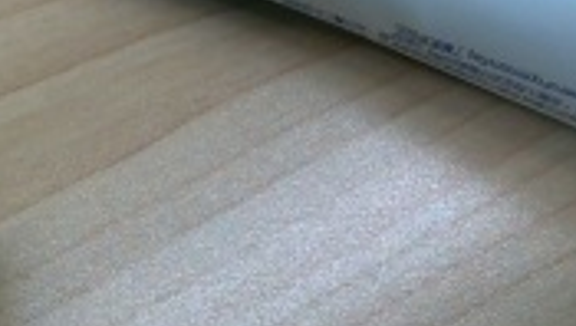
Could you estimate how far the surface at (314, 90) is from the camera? about 11.3cm
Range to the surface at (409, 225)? about 10.4cm
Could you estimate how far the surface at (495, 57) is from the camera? about 9.9cm
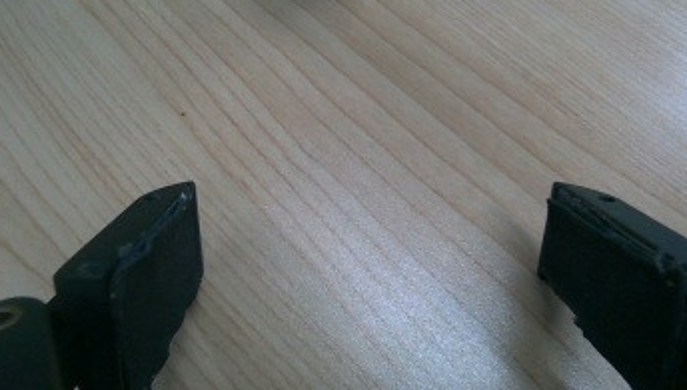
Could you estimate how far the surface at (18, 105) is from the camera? about 12.3cm
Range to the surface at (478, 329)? about 9.8cm
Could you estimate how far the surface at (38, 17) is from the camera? about 14.0cm
